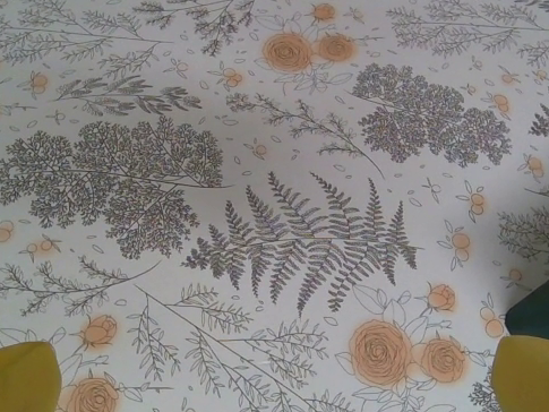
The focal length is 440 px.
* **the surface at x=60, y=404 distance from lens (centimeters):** 25.3
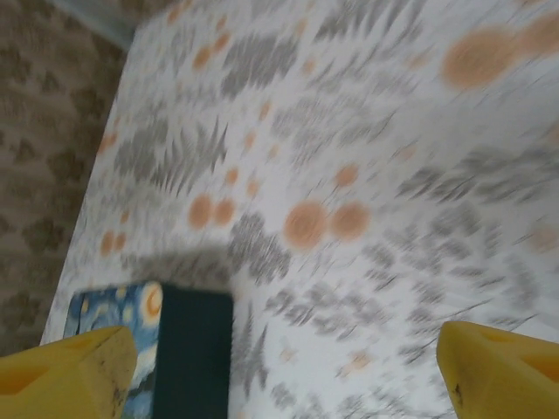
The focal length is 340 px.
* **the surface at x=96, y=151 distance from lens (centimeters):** 71.6
